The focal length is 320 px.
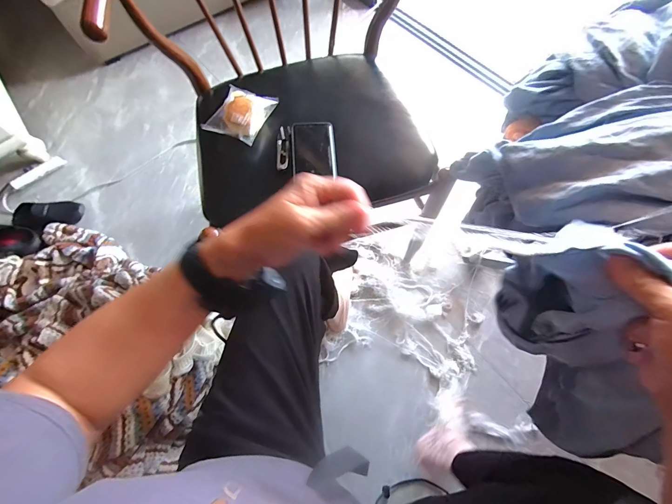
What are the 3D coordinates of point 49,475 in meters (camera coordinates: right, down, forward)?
(-0.162, 0.126, 0.183)

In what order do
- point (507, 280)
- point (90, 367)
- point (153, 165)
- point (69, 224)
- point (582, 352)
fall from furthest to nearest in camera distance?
1. point (153, 165)
2. point (69, 224)
3. point (507, 280)
4. point (582, 352)
5. point (90, 367)

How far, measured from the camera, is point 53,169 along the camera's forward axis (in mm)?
1072

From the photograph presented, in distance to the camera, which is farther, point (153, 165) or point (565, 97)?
point (153, 165)

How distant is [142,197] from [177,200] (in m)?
0.105

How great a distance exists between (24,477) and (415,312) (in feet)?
2.619

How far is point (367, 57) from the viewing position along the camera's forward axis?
2.285 ft

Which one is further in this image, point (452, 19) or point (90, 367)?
point (452, 19)

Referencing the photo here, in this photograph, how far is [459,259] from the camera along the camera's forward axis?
0.916 m

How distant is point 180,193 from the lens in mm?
1072

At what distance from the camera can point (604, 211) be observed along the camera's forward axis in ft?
1.183

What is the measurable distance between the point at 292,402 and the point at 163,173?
3.177 feet

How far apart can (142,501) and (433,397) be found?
2.437 ft

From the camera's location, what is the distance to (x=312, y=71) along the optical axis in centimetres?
69.8

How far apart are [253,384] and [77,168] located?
3.628 feet

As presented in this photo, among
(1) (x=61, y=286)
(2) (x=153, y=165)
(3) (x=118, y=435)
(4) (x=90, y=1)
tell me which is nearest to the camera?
(4) (x=90, y=1)

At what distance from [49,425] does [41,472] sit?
0.110 ft

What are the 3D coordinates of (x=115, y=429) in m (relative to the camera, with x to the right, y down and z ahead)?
(-0.459, 0.370, 0.676)

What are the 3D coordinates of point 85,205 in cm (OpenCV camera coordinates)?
(-79.1, -14.8, 102.3)

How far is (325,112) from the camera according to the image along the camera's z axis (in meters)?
0.638

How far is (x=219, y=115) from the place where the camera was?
1.916ft

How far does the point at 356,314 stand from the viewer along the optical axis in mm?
899

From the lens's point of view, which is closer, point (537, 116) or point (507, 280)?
point (507, 280)
